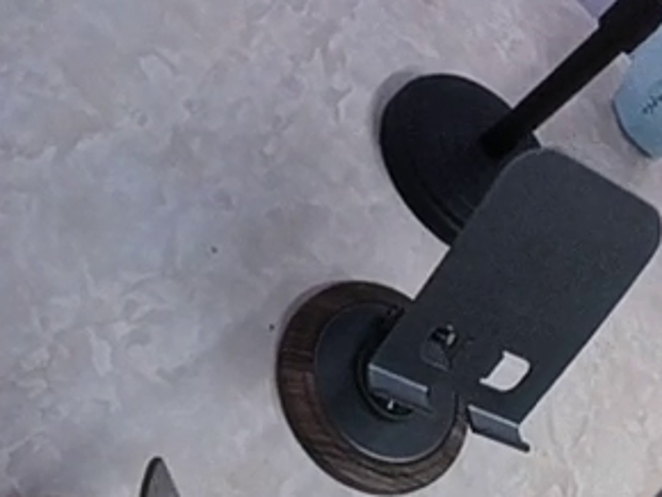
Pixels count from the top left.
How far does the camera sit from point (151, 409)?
Approximately 11.2 inches
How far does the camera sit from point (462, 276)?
Approximately 10.3 inches
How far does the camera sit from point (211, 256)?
Approximately 12.9 inches
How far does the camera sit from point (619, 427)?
Approximately 16.2 inches
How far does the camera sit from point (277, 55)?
Approximately 15.9 inches
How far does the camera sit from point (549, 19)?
Approximately 22.8 inches
